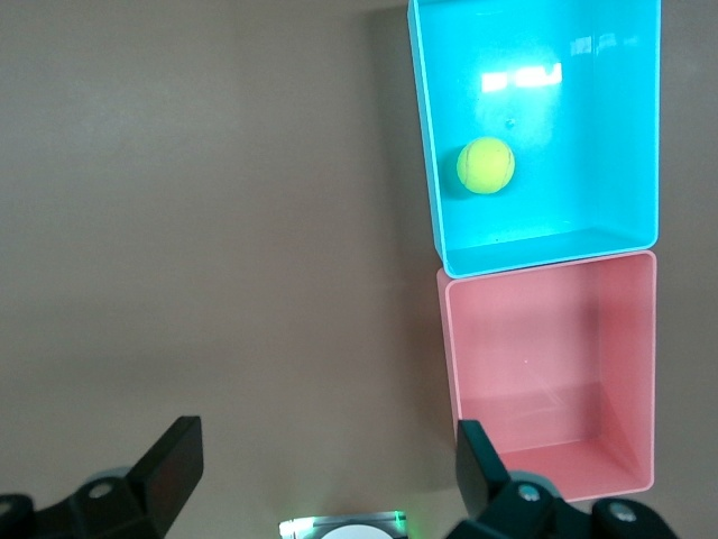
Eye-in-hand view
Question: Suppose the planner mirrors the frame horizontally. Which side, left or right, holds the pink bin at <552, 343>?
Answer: Left

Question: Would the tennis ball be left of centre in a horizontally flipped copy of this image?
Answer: Yes

